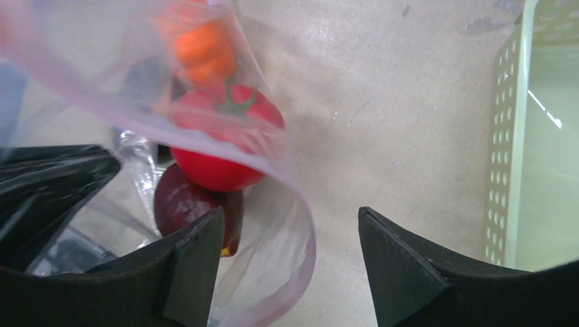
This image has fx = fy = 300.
To drag the basket at (531, 204) toward the centre of the photo, which way should it be pulled, right or left?
Left
Would rotating the camera to the right push the basket at (531, 204) further from the centre of view?
No
